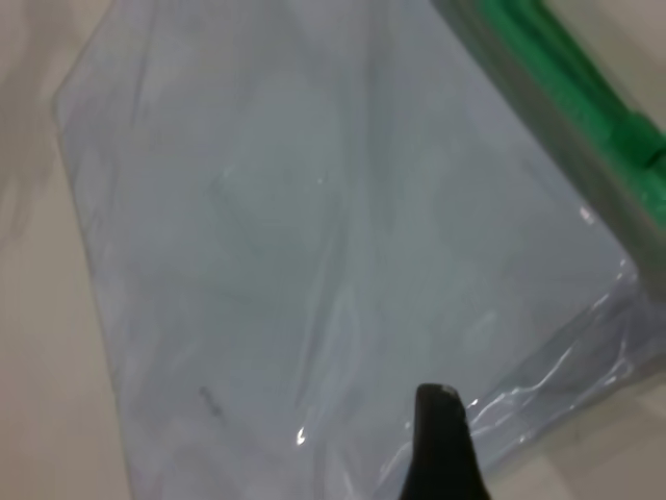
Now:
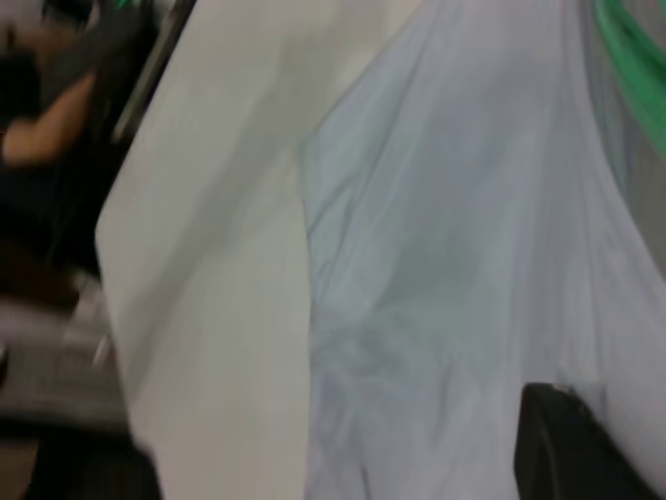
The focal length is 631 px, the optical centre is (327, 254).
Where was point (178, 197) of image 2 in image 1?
out of view
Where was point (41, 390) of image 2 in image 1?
out of view
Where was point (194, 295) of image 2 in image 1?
out of view
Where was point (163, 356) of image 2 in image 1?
out of view
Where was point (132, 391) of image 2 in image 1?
out of view
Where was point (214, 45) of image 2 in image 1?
out of view
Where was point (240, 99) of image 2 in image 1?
out of view
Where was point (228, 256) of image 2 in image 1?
out of view
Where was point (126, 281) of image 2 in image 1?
out of view
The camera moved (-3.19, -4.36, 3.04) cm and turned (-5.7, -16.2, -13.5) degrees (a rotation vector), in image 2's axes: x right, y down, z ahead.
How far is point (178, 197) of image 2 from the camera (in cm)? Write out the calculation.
In image 1: out of view, so can't triangulate
Depth ≈ 52.6 cm
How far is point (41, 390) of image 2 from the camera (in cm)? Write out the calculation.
In image 1: out of view, so can't triangulate
Depth ≈ 89.8 cm
